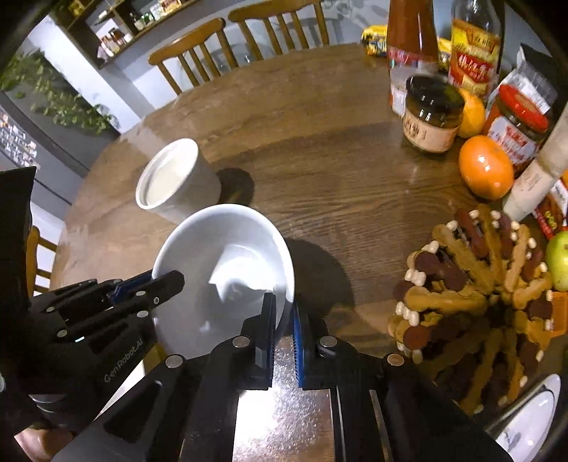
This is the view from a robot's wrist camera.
**Question:** For this photo, is the surface at (223, 135) or the surface at (457, 197) closer to the camera?
**Answer:** The surface at (457, 197).

**Question:** For this photo, is the surface at (188, 296) or the surface at (293, 219) closer to the camera?
**Answer:** The surface at (188, 296).

**Question:** For this photo, is the surface at (95, 237) or the surface at (128, 267) closer to the camera?
**Answer:** The surface at (128, 267).

**Question:** Can you estimate how far the surface at (95, 237) is from the surface at (128, 267)? [inches]
**Answer:** 6.9 inches.

**Question:** What's the depth to the surface at (285, 185)? [inches]
**Answer:** 8.4 inches.

